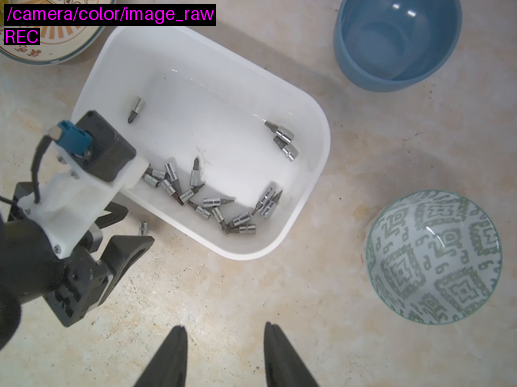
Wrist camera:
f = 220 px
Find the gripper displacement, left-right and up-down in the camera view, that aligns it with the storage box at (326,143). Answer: Shift 9.1 cm right and 4.5 cm up.
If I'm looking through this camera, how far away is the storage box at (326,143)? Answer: Estimated at 20.0 cm.
